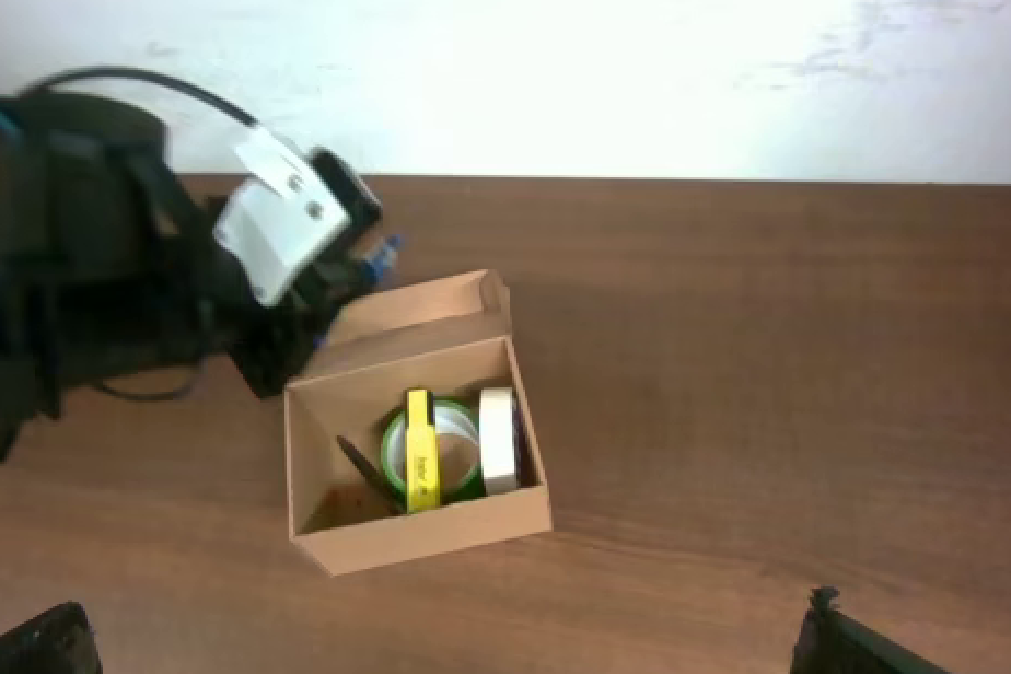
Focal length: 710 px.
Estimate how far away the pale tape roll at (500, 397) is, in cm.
56.8
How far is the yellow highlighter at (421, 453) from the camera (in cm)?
59.6
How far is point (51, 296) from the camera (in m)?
0.29
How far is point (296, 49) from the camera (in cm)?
71.9
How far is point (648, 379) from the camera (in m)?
0.65
